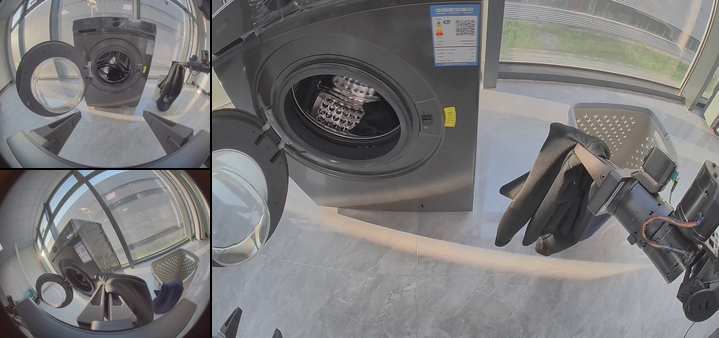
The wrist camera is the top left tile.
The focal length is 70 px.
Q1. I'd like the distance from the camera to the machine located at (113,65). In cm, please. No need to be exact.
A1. ~75 cm

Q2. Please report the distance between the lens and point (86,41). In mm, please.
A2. ~382 mm

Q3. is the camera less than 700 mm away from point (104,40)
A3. Yep

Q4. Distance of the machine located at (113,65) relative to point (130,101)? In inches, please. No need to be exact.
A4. ~18 in

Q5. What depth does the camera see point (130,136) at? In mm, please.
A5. ~462 mm

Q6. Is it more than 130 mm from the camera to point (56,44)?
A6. Yep

